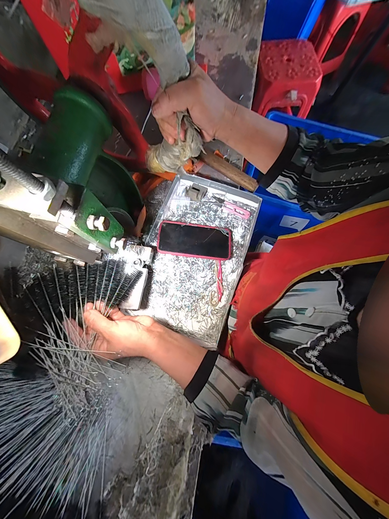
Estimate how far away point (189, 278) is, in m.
0.399
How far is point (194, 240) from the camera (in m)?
0.411
